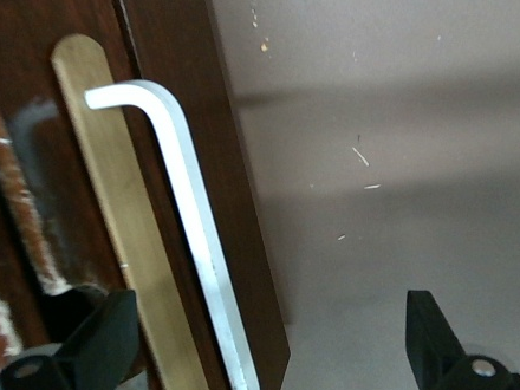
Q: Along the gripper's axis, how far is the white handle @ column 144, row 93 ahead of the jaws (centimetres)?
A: 1.5
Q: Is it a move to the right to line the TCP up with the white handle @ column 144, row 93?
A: No
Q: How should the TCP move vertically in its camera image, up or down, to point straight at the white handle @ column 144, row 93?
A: up
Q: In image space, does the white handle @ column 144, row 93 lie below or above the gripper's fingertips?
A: Above
